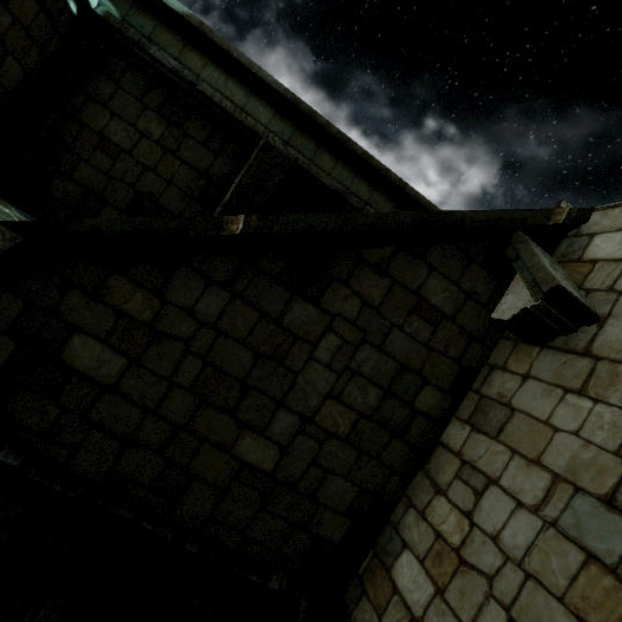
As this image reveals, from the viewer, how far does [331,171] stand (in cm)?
628

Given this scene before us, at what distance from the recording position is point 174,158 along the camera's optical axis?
19.2ft

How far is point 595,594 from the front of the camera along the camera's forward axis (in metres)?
2.62

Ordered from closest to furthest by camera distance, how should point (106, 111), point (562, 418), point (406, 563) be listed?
point (562, 418) < point (406, 563) < point (106, 111)

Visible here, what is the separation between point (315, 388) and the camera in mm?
4082

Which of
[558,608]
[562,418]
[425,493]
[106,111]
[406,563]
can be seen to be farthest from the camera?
[106,111]

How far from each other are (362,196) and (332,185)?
1.87 feet

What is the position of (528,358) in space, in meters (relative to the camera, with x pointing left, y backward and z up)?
(-2.26, -4.13, -0.49)

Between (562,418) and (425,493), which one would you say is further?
(425,493)

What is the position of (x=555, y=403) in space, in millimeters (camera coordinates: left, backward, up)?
(-2208, -3598, -832)

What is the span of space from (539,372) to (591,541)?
5.03 feet

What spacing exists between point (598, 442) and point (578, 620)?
4.02 feet

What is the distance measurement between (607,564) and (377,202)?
5.32 meters

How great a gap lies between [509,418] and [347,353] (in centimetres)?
170

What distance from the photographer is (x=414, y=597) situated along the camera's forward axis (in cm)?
365

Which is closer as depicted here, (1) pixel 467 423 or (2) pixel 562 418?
(2) pixel 562 418

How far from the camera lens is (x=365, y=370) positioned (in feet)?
13.8

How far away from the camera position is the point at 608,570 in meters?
2.64

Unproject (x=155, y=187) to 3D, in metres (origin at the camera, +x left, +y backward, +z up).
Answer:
(2.48, -5.82, 1.97)

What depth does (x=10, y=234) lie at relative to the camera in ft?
9.87

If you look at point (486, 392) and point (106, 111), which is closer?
point (486, 392)

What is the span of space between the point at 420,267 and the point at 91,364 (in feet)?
11.6

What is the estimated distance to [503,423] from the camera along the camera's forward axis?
393 cm
